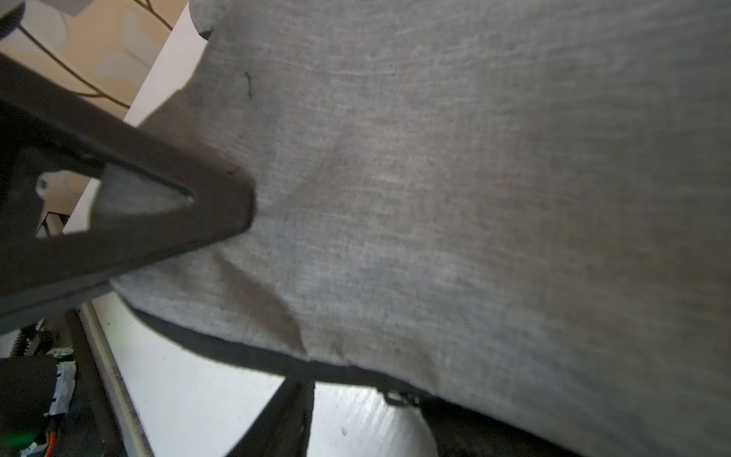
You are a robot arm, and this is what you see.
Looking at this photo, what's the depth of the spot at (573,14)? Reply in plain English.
Maybe 2.9 inches.
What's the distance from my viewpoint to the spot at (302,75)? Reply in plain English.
Approximately 3.8 inches.
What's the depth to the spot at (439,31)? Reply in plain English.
3.2 inches from the camera.
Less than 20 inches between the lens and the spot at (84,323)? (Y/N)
Y.
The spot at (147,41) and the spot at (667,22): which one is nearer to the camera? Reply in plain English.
Looks like the spot at (667,22).
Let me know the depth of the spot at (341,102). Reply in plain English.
Roughly 3.6 inches.
